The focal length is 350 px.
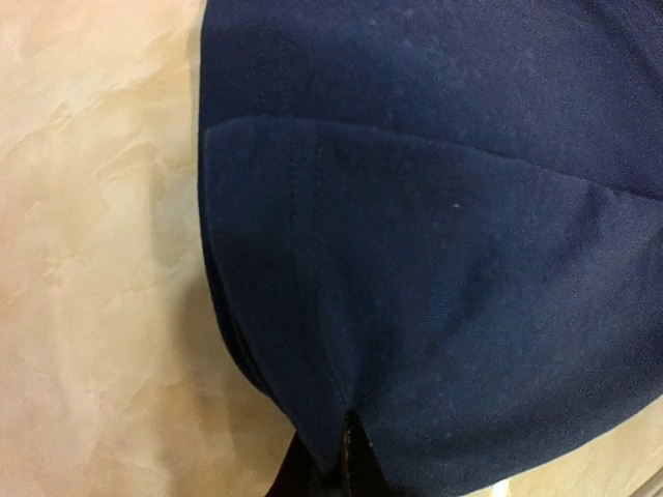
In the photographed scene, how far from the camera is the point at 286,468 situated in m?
0.063

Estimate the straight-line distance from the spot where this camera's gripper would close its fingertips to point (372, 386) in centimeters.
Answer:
1.7

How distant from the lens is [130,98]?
0.294 feet

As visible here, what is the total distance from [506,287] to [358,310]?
4.9 centimetres

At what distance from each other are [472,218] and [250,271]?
67 millimetres

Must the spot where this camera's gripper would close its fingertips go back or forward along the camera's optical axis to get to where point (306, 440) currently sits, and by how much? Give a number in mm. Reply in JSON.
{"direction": "back", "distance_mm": 17}

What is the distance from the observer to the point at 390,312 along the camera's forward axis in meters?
0.097

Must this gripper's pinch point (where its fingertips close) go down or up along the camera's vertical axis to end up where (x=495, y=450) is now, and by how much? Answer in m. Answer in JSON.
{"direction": "down", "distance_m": 0.021}

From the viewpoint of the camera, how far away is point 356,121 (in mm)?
98

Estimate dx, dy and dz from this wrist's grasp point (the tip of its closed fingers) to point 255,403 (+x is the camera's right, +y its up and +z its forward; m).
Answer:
(-0.021, 0.007, 0.000)

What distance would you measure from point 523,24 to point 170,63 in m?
0.136

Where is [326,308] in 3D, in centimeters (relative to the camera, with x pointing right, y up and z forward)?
(-0.1, -1.7, 9.4)

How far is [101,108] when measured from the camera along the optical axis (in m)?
0.088

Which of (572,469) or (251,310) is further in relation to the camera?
(572,469)

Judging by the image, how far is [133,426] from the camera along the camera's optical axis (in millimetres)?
86

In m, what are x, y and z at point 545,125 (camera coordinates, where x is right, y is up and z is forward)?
(0.081, 0.044, 0.110)

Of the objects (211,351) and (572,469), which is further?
(572,469)

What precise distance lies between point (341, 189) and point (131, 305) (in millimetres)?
68

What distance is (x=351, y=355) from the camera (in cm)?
9.4

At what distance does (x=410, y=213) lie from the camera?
9.9 centimetres

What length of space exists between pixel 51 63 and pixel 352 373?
0.142 m

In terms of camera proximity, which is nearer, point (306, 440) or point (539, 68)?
point (306, 440)

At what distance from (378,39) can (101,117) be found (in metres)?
0.091

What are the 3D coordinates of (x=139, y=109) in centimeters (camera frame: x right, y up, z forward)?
(-5.7, 4.0, 9.0)

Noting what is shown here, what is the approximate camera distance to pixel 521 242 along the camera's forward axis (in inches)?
4.11
